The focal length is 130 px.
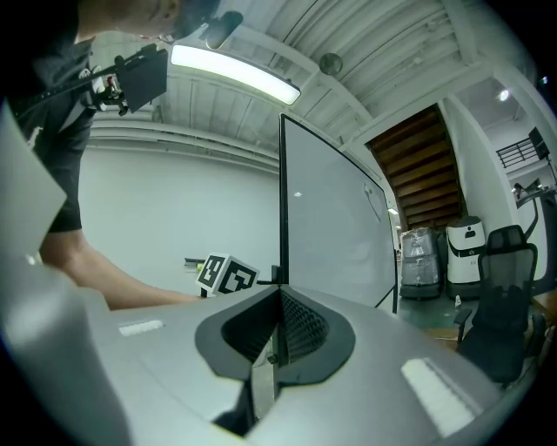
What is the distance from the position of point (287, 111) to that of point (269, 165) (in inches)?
39.22

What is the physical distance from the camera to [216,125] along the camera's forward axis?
5.083 ft

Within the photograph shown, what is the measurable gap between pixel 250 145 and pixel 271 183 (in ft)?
2.494

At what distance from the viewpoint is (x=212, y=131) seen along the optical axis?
1659 mm

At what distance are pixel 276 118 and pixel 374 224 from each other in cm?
174.9

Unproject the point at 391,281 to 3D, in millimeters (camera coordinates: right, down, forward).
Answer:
(860, 473, 771)

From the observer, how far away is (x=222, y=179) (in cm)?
184.3

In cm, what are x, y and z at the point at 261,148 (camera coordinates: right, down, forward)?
(-25.2, -102.9, 174.2)

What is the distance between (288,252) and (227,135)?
7.114 ft

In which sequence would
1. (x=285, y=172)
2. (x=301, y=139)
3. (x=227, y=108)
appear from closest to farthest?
(x=285, y=172) < (x=301, y=139) < (x=227, y=108)

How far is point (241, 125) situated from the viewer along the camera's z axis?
5.300 ft

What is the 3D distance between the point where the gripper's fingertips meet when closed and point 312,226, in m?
0.315

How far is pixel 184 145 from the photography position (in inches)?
61.55

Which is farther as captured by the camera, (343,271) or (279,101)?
(279,101)

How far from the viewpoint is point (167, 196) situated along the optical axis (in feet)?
4.667

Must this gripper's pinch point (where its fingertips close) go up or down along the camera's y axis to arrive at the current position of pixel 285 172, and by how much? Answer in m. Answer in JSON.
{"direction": "up", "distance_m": 0.201}

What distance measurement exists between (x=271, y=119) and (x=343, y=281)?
6.515 feet

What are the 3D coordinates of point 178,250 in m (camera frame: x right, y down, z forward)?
(-1.227, 0.371, 1.360)

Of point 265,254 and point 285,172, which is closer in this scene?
point 285,172

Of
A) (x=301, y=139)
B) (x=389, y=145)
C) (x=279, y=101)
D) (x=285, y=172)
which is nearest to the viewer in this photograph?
(x=285, y=172)

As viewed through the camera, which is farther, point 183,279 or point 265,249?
point 265,249

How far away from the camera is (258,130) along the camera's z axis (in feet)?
5.629

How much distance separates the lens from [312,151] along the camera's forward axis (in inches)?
19.92

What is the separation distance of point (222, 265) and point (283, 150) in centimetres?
39.2

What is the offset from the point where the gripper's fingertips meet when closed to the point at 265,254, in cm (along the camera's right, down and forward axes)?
(-18.9, 46.2, 179.9)

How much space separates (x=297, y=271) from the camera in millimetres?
332

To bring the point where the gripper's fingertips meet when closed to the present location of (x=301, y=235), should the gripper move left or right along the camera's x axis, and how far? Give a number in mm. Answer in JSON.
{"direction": "right", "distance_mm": 71}
